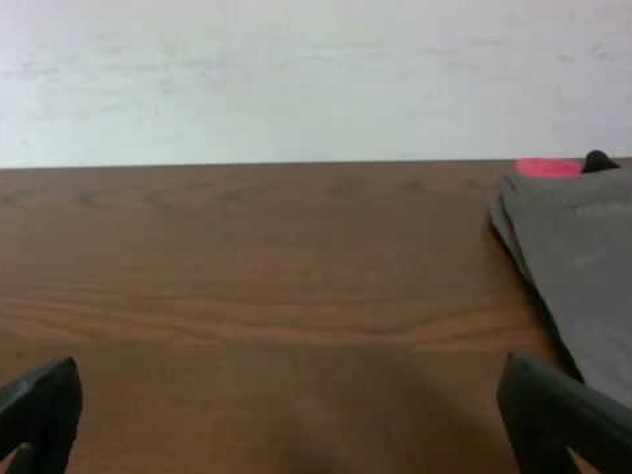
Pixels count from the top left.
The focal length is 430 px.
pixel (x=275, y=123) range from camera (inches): 22.2
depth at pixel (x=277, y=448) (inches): 10.0
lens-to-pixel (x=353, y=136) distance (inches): 22.6
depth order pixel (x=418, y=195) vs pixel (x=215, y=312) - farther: pixel (x=418, y=195)
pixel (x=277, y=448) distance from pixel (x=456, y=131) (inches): 18.1
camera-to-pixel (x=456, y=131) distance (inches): 22.4
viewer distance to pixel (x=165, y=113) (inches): 22.2
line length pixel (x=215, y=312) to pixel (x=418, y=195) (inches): 11.2
